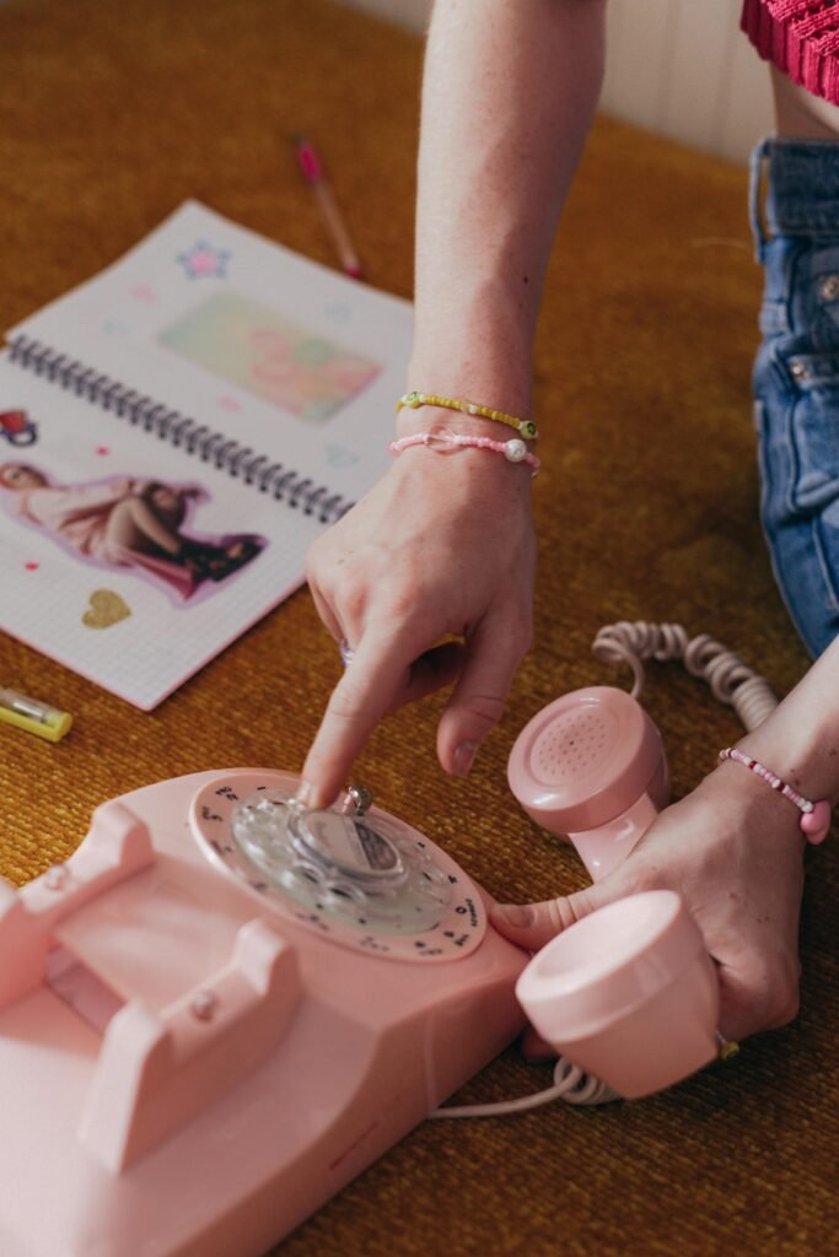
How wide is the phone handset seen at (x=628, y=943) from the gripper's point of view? 6.6 centimeters
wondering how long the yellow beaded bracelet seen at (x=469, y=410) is 5.5 centimeters
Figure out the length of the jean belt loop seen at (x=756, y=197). 5.9 centimeters
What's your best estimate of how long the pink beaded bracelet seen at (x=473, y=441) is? 5.8 centimeters
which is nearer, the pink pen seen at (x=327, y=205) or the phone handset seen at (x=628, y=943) the phone handset
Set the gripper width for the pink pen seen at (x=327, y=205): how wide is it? 0.9 centimeters
